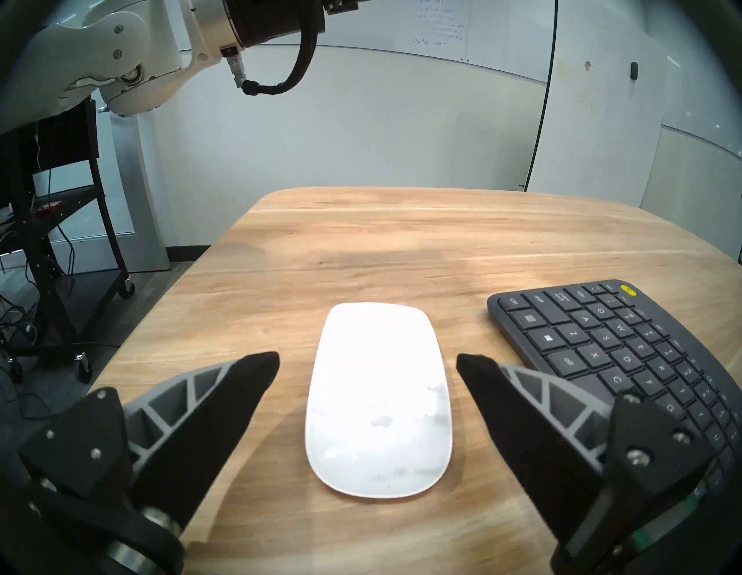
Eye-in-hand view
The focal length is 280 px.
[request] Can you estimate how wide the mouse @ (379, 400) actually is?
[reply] 6.1 centimeters
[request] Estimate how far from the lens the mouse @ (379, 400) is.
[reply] 11.6 centimeters
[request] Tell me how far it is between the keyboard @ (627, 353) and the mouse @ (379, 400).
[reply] 14.0 centimeters
